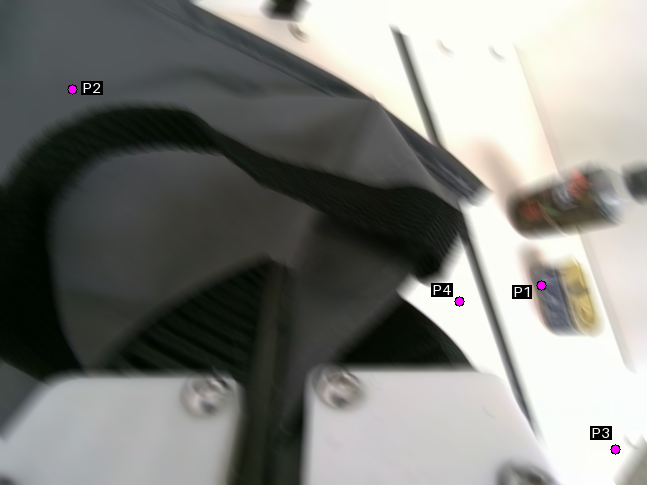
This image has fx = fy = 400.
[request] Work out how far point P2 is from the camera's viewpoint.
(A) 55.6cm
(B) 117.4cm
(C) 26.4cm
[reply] (C)
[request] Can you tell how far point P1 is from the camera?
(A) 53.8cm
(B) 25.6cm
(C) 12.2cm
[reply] (A)
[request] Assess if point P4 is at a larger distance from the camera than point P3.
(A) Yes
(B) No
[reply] (B)
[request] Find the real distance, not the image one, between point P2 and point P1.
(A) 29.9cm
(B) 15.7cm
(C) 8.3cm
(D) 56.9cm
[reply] (D)
